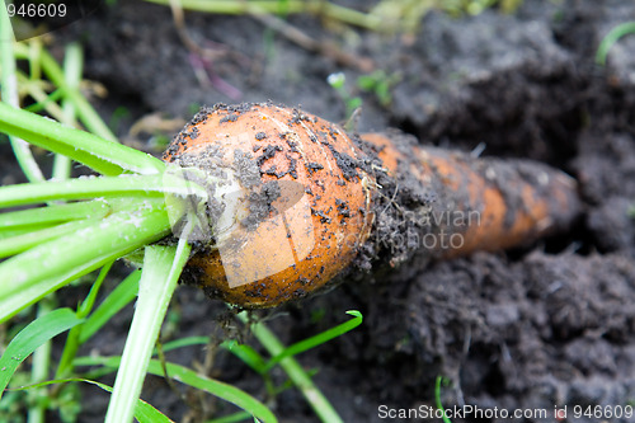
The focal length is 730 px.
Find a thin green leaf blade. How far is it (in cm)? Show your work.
Pixel: (319, 338)
Edges: (267, 365), (362, 316)
Span in pixels = sqrt((362 - 267)**2 + (365 - 316)**2) = 107 px
Real span ~ 3.2 cm
Depth = focal length * real span / span in pixels = 730 * 3.2 / 107 = 21.8 cm
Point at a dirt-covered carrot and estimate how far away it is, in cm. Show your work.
Pixel: (347, 203)
Edges: (164, 158), (575, 203)
Span in pixels = sqrt((575 - 164)**2 + (203 - 158)**2) = 413 px
Real span ~ 11.5 cm
Depth = focal length * real span / span in pixels = 730 * 11.5 / 413 = 20.3 cm
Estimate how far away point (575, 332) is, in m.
0.266
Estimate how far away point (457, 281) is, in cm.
25.7
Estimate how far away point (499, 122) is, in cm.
32.5
